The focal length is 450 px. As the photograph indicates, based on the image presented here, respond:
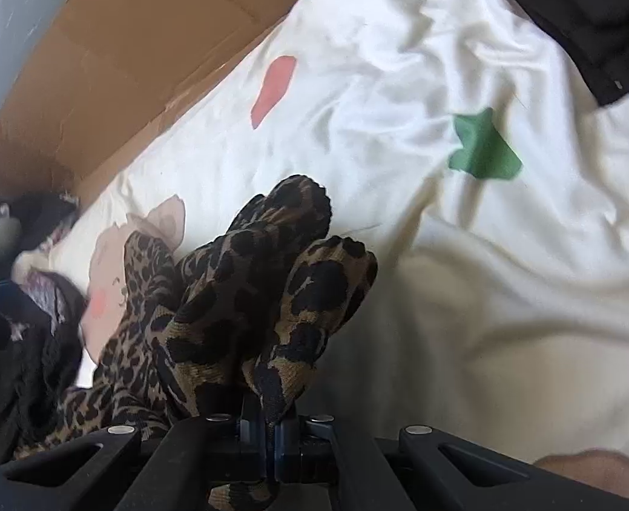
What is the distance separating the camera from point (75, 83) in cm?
56.5

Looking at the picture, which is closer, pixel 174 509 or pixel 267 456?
pixel 174 509

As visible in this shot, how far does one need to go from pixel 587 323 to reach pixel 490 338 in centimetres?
4.4

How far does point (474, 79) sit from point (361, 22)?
5.29 inches

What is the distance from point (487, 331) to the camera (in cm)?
18.5

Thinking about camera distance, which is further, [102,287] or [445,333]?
[102,287]

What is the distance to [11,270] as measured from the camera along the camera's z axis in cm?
64.0

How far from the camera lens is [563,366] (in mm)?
158

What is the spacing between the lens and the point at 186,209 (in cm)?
40.8

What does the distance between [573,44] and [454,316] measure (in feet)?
0.54

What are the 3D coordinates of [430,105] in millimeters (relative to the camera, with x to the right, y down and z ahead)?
(70, -91, 255)

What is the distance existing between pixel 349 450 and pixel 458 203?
0.17m

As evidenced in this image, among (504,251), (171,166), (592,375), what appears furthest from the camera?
(171,166)

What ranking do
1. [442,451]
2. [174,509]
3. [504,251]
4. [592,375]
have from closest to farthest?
[174,509] → [442,451] → [592,375] → [504,251]

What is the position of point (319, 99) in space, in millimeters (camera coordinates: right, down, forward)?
(6, -121, 336)

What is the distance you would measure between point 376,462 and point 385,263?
0.16 metres

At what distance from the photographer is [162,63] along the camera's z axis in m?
0.54

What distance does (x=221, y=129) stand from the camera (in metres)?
0.43

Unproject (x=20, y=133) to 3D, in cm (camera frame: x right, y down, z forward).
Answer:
(-51.2, -22.9, 65.5)

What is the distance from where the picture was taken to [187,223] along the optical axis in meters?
0.40

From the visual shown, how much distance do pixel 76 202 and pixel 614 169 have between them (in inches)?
32.08

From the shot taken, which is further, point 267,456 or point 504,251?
point 504,251

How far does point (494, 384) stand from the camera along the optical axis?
174 mm
